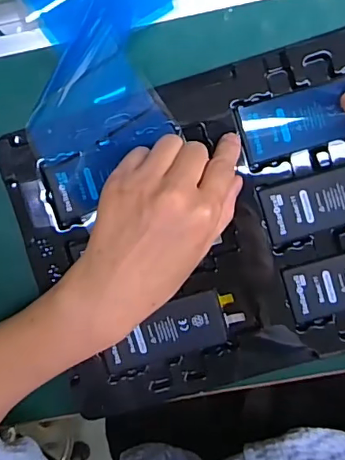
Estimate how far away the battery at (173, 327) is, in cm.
37.4
